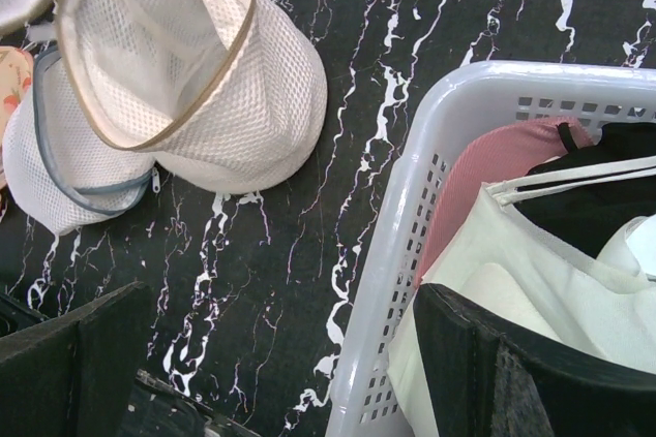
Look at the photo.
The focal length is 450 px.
**Estimate the left/right move needed to align the gripper with the basket seen at 494,94. Use meters. Answer in a sentence.**
The horizontal offset in the image from the tool tip to the basket seen at 494,94 is 0.112 m right.

**Along the approach direction, how far must the gripper still advance to reach the basket seen at 494,94, in meters? Answer in a sentence.**
The approach depth from the fingertips to the basket seen at 494,94 is about 0.131 m.

